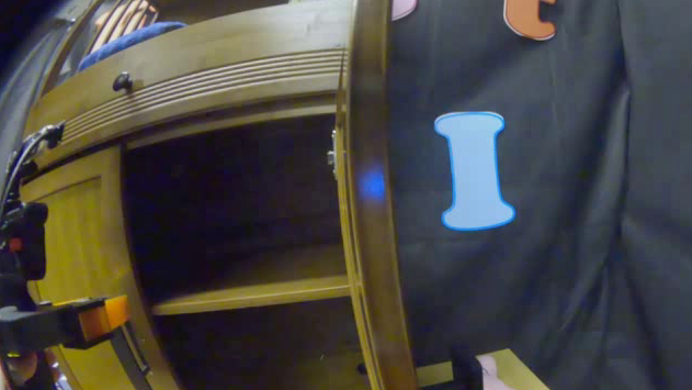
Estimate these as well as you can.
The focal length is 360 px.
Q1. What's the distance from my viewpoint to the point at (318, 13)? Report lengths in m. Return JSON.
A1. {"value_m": 0.349}

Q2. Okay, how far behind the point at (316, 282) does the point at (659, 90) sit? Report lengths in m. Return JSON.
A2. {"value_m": 0.233}

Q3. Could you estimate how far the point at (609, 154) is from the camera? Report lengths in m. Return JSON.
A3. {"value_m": 0.742}

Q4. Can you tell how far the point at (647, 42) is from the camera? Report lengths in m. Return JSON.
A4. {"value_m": 0.620}

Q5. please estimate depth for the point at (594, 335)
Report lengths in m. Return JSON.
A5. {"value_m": 0.780}

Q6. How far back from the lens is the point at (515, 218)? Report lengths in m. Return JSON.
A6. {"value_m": 0.761}

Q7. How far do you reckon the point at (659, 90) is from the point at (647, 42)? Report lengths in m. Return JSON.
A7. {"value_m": 0.180}

